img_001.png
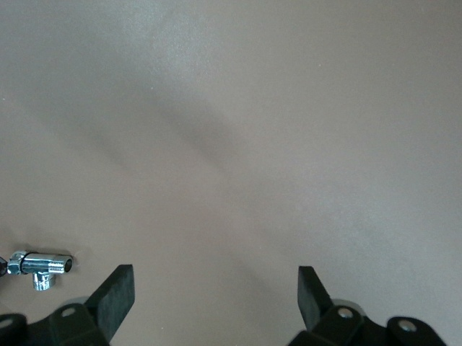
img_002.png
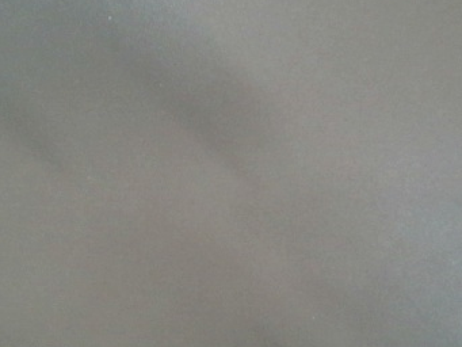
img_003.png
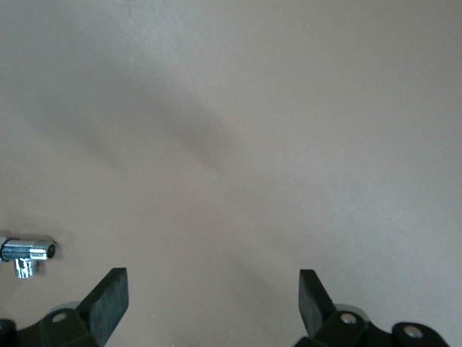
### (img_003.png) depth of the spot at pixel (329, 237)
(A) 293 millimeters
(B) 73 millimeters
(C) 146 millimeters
A

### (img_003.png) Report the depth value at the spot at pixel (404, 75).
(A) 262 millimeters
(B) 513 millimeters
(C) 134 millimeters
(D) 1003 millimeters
A

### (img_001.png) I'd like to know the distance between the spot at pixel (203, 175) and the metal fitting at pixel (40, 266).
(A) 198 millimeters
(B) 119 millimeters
A

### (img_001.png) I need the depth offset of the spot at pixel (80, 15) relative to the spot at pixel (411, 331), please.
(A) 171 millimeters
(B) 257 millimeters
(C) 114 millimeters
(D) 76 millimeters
A

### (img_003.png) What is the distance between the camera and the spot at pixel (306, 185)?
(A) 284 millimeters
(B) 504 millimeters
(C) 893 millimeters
A

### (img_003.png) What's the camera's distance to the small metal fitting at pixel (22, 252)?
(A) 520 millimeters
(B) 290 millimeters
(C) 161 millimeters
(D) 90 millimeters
B

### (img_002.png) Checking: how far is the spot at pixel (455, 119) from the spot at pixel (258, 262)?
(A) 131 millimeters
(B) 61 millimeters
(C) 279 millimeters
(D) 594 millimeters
A

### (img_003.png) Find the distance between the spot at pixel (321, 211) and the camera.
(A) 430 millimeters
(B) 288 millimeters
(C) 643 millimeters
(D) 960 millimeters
B

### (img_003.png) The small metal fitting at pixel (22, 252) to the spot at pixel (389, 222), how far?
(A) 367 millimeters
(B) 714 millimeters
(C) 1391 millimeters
A

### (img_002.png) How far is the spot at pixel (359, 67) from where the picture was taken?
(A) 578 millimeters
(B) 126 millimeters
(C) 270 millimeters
C

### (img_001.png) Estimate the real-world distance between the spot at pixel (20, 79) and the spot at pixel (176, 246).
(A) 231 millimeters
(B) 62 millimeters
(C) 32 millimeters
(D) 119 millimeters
A

